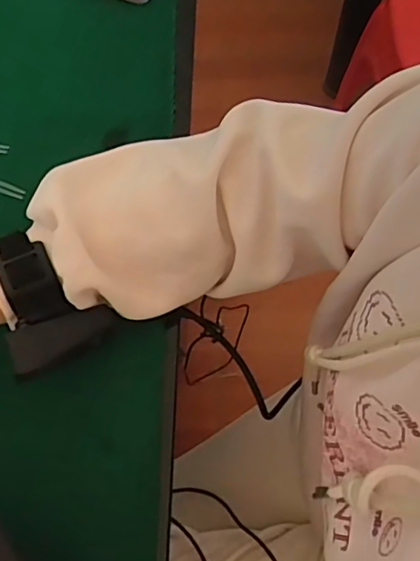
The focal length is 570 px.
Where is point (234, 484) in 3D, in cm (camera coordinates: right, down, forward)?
(2.6, 21.4, 61.8)

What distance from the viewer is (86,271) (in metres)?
0.38

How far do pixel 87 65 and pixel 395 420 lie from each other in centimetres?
38.6

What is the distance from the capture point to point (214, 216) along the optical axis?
0.40 meters

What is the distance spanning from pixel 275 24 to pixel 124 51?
1.10 metres

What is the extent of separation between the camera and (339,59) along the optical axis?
122.8cm

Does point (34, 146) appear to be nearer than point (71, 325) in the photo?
No

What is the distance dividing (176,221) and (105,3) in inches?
10.62

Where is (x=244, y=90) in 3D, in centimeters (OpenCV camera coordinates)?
(8.7, -47.9, 139.2)

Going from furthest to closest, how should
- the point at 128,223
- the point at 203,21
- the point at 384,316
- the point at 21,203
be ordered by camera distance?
the point at 203,21, the point at 21,203, the point at 128,223, the point at 384,316

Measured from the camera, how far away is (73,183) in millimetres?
382

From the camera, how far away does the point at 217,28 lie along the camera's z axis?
144.7 centimetres

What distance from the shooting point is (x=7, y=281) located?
0.38m

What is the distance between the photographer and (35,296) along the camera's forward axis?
0.38 metres

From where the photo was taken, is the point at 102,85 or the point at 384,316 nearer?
the point at 384,316

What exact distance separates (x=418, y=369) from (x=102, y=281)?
209 mm

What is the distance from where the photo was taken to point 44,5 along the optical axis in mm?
522

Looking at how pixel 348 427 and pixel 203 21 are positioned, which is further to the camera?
pixel 203 21

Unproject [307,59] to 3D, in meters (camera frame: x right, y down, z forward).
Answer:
(0.251, -0.567, 1.411)

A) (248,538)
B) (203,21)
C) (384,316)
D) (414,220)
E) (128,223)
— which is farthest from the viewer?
(203,21)

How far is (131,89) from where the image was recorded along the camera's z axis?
490mm

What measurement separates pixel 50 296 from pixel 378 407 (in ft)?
0.72

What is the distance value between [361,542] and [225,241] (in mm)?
205
